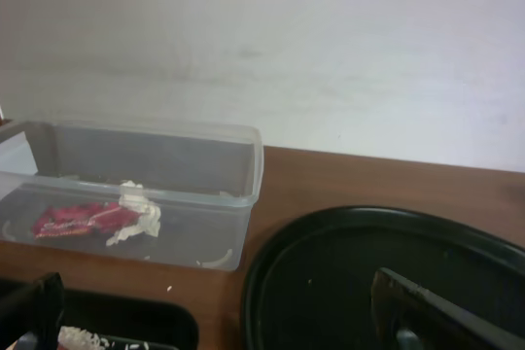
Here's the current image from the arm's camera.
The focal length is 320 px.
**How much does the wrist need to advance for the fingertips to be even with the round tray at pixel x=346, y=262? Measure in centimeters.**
about 20.4 centimeters

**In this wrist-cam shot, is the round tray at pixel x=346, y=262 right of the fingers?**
yes

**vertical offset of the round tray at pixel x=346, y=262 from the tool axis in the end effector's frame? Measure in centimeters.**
17.1 centimeters down

